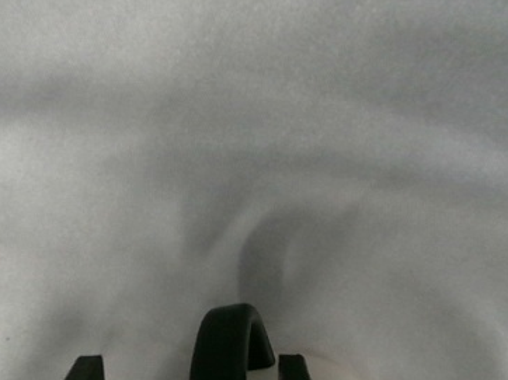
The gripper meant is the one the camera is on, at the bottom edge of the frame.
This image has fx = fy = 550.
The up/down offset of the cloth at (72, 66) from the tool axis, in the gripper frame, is 3.7 inches up.
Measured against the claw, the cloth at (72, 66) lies left.
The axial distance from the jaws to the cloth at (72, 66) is 0.7 inches.
